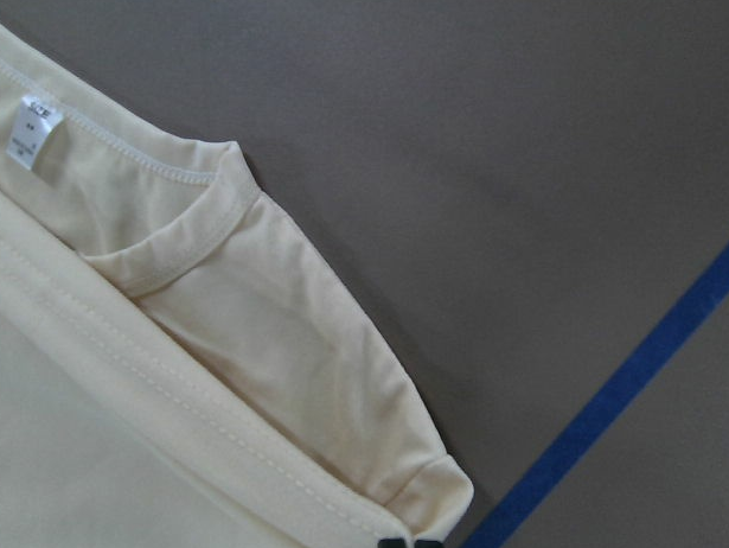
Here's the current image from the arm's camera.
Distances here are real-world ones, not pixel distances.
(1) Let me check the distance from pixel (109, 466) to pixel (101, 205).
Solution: roughly 10.6 centimeters
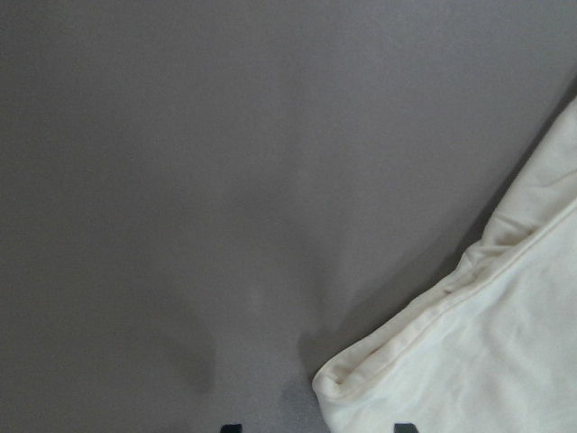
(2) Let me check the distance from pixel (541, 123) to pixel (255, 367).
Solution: roughly 17.3 centimeters
